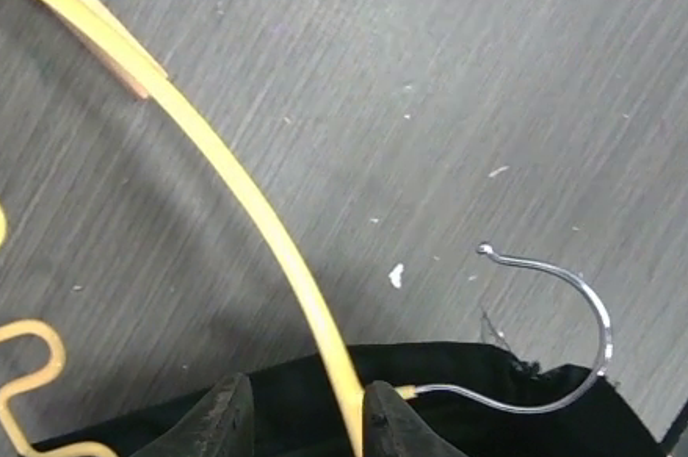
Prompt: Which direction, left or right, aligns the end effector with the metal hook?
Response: Right

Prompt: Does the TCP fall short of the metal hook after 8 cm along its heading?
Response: Yes

